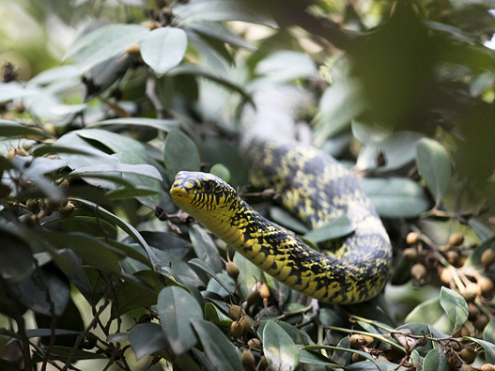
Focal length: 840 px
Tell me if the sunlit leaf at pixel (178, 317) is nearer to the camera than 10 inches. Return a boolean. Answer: False
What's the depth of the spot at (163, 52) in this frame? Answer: The depth is 28.3 inches.
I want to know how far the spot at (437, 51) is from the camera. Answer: 13.1 inches, roughly.
